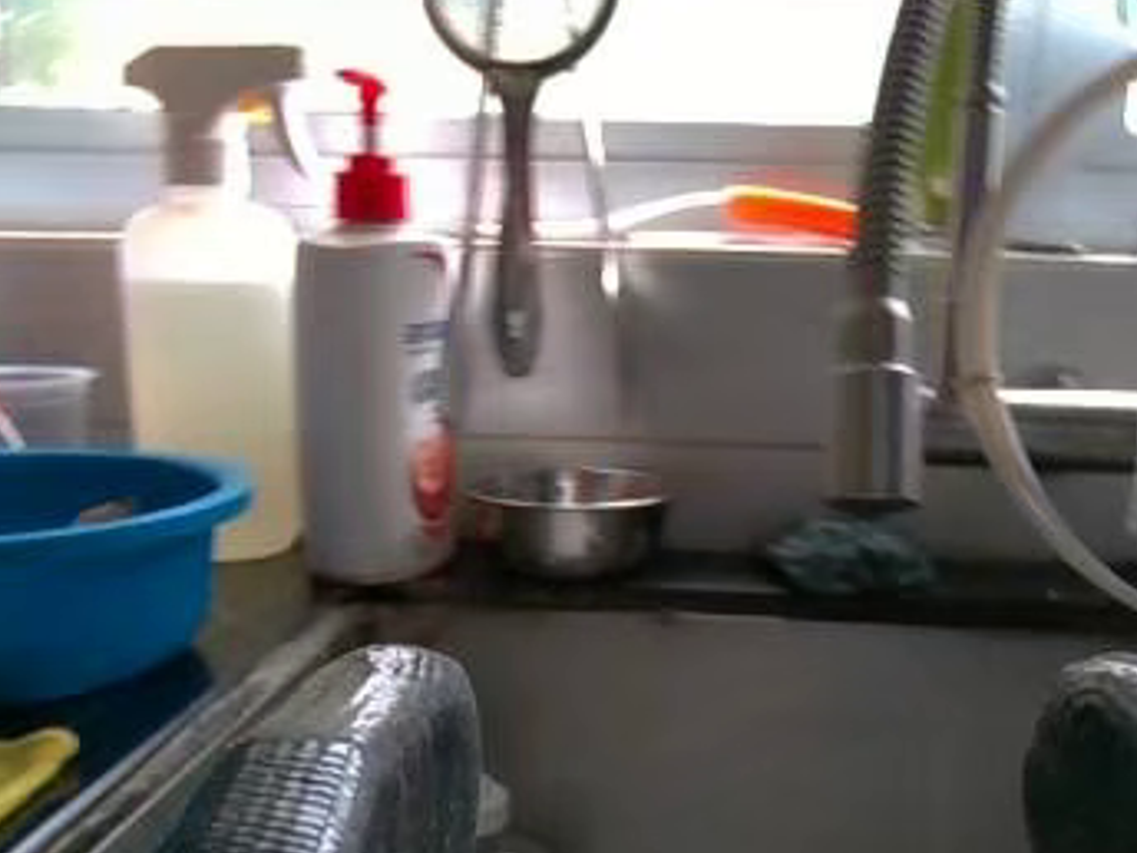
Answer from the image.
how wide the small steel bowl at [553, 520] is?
Something like 7.4 cm.
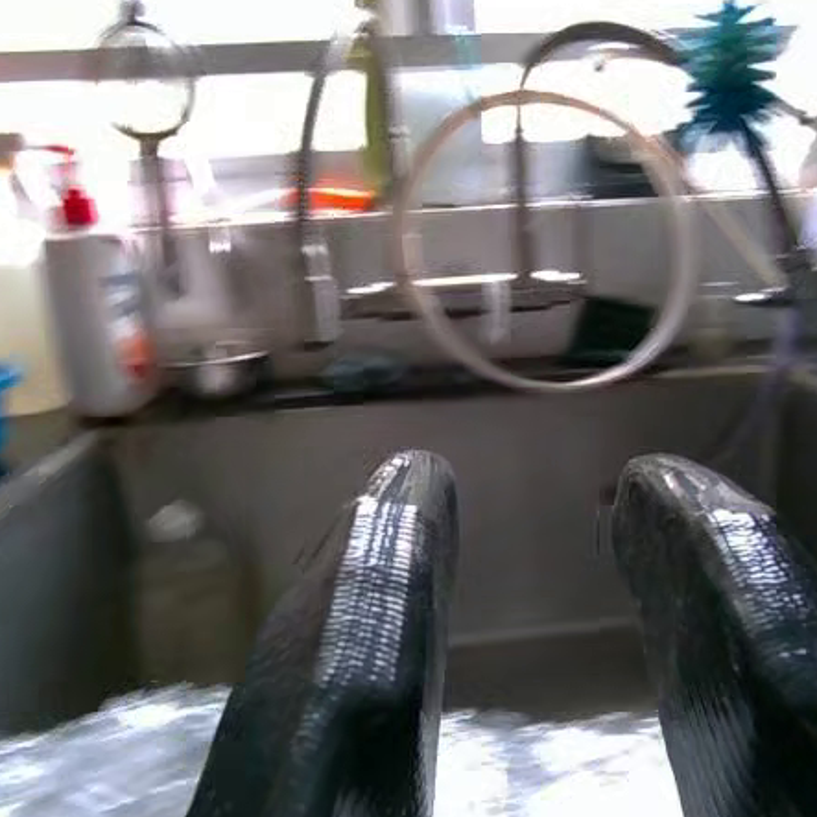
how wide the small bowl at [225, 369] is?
Something like 7.6 cm.
